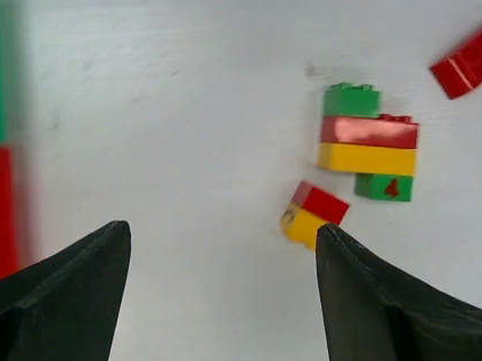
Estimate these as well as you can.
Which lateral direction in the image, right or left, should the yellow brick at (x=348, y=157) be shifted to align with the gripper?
Left
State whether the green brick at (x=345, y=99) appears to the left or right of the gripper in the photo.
Right
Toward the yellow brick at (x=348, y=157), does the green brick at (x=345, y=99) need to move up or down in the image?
Down
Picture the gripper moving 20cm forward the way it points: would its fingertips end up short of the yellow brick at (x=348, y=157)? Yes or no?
No
